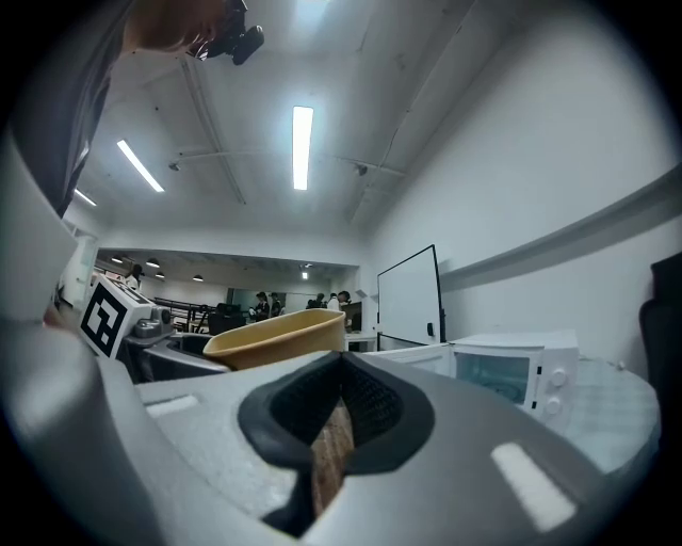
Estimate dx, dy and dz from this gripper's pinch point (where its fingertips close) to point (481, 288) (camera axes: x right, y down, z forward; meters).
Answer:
(1.166, 0.087, 0.998)

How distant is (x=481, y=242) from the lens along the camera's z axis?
101.2 centimetres

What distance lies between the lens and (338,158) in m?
1.961

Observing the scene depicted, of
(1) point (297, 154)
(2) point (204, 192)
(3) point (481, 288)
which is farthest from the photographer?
(2) point (204, 192)

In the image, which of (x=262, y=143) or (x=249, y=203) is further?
(x=249, y=203)

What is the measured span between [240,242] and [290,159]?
1923 millimetres

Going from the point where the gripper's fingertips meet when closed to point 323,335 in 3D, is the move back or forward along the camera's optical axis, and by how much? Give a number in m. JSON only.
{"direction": "forward", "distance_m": 0.062}

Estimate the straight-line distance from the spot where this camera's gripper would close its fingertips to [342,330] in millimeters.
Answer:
92

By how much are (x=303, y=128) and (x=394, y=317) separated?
7.683 ft

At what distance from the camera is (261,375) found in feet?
0.221

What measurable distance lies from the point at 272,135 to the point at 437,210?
227.2cm

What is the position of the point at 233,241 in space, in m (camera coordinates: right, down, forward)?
(-2.254, -0.626, 2.937)

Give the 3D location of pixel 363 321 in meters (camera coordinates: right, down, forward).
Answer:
(0.445, 1.053, 3.306)

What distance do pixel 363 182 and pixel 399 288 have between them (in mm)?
1885

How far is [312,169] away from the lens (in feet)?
7.518

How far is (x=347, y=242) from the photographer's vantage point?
343.7 centimetres

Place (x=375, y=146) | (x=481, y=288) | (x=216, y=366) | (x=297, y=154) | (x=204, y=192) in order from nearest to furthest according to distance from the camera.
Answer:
(x=216, y=366), (x=481, y=288), (x=297, y=154), (x=375, y=146), (x=204, y=192)

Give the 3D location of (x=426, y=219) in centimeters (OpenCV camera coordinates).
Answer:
(96.2, -60.4, 167.8)

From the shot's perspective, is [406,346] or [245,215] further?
[245,215]

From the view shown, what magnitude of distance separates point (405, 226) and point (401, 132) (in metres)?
1.225

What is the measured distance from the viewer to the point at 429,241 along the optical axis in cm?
161.9

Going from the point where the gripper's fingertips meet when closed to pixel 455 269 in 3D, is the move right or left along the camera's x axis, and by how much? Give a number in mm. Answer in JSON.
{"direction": "right", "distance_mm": 1004}

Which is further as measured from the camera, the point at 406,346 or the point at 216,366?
the point at 406,346

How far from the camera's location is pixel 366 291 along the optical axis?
10.391ft

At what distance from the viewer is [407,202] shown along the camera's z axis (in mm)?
2066

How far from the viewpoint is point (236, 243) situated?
2940mm

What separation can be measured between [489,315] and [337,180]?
2.742 m
